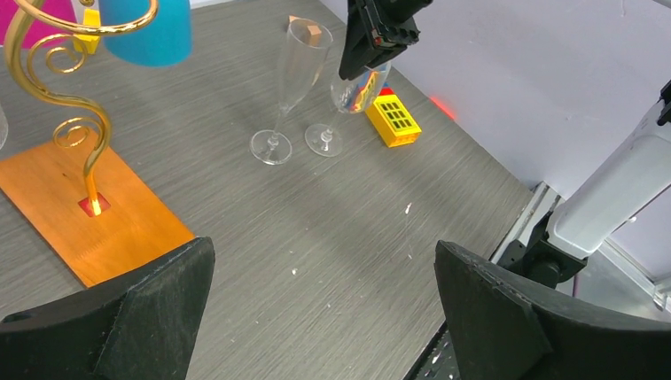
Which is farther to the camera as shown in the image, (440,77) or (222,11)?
(440,77)

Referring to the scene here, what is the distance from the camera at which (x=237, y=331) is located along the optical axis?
0.434m

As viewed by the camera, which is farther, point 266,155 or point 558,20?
point 558,20

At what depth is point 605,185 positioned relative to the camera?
42.8cm

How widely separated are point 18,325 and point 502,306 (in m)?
0.097

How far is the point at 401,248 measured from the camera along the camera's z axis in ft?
1.925

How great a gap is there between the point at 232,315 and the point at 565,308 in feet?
1.375

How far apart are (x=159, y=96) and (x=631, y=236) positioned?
888 mm

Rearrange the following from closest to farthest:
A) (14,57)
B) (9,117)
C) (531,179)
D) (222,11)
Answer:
(14,57)
(9,117)
(222,11)
(531,179)

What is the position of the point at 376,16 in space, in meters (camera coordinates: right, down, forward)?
(0.047, -0.203, 0.450)

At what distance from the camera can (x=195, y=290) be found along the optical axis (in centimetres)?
12.7

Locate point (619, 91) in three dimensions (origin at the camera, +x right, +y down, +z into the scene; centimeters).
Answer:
(48.0, -16.6, 65.2)

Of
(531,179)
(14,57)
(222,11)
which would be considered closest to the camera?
(14,57)

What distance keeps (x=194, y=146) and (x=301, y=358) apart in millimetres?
328

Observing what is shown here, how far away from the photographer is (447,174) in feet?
2.371

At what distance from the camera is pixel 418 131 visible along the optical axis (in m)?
0.708

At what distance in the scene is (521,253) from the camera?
0.635 m

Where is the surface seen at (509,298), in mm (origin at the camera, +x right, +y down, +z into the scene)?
(40, 25, 88)

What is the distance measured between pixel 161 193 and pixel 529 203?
66.5 centimetres

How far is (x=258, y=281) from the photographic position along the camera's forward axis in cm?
47.7

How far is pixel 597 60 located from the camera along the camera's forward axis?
2.128 ft

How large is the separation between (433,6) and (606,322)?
0.831m

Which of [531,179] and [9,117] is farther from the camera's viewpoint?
[531,179]
